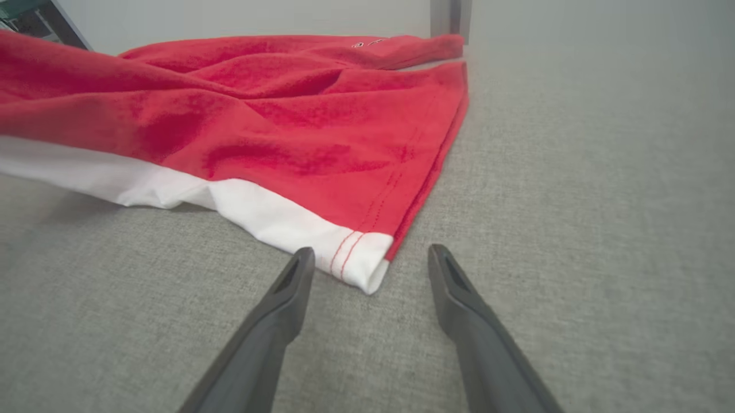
What's the camera's distance to point [416, 376]?
0.085 m
Need depth of point [400, 236] from the camera.
0.118 m
Find the real distance, not the image one, between point [474, 156] and point [682, 178].
0.086 m
What's the straight distance from point [416, 376] over to point [400, 236]?
0.053 m
Estimate the distance from the camera to point [375, 354].
0.091 m
